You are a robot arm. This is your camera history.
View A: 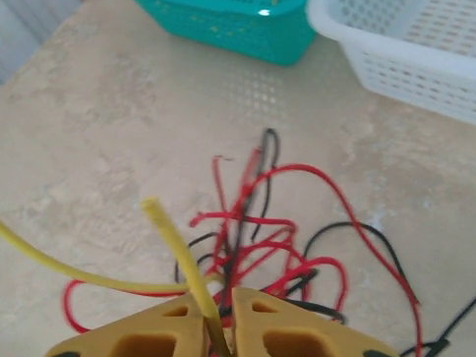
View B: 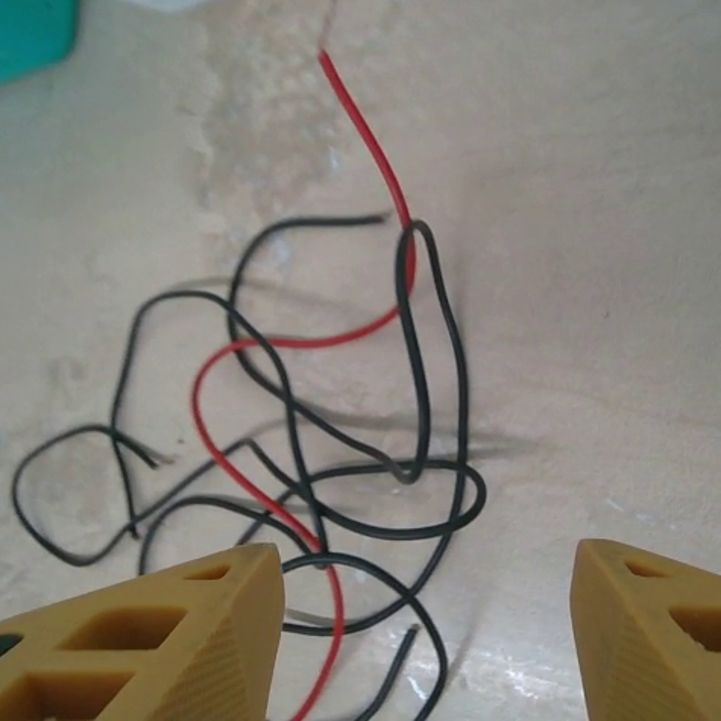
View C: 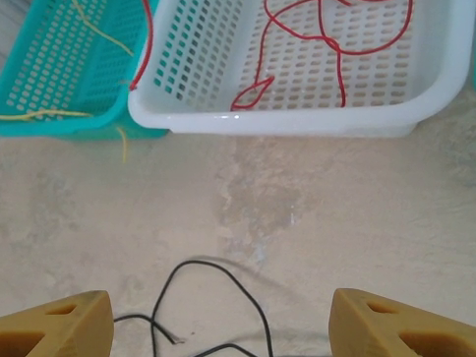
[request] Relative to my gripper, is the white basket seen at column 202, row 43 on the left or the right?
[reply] Left.
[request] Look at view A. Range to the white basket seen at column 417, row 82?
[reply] Roughly 29.1 cm.
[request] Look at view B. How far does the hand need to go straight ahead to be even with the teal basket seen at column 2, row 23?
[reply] Roughly 25.4 cm.
